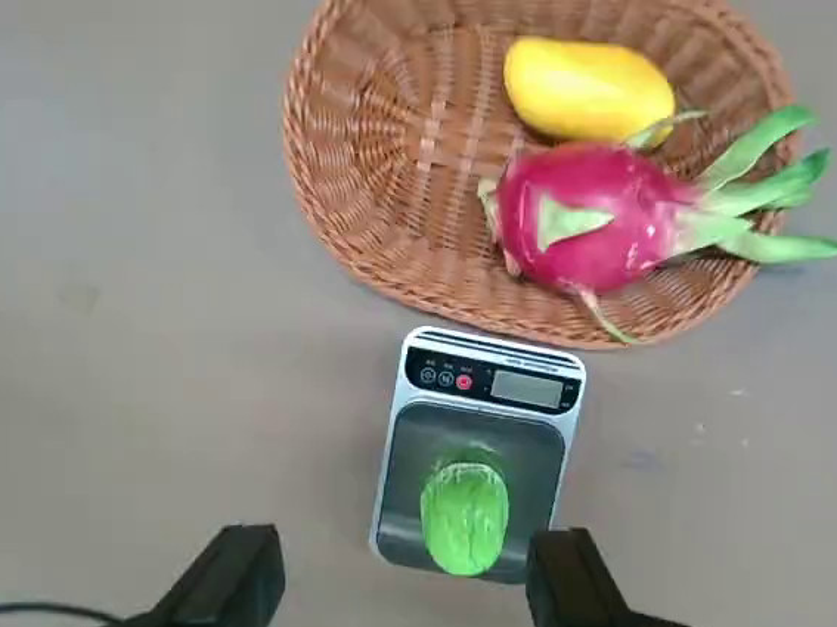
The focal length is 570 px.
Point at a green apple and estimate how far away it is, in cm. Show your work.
Location: (464, 515)
Edges: (464, 463), (464, 576)
Span in the image = 576 − 463 = 113 px
Physical span ≈ 7.9 cm
Depth = focal length × physical span ÷ span in the image = 570 × 7.9 ÷ 113 = 39.8 cm
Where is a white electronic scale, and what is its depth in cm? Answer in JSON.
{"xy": [480, 391], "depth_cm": 45.8}
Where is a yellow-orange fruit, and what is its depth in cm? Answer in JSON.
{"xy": [583, 89], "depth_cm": 37.1}
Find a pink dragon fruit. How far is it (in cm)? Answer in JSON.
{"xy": [591, 222], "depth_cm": 32.2}
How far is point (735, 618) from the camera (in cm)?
50.7
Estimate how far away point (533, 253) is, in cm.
35.7
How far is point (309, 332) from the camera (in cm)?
47.4
